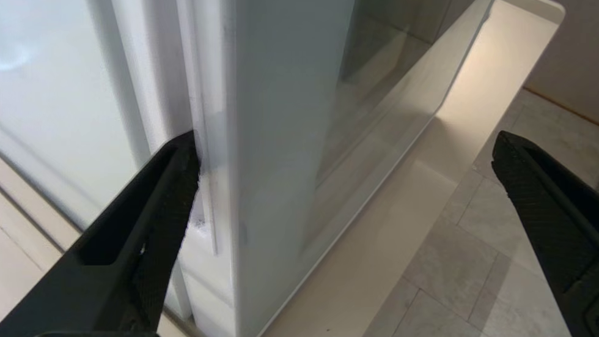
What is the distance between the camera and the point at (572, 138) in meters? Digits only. 1.96
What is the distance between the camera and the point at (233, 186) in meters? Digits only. 0.13
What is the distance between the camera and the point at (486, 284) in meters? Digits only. 1.44
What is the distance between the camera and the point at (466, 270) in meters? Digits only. 1.46
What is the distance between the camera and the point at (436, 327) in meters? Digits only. 1.33
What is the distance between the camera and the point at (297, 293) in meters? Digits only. 0.34
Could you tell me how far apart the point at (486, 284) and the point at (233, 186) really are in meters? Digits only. 1.55
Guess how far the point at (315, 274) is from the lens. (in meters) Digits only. 0.36
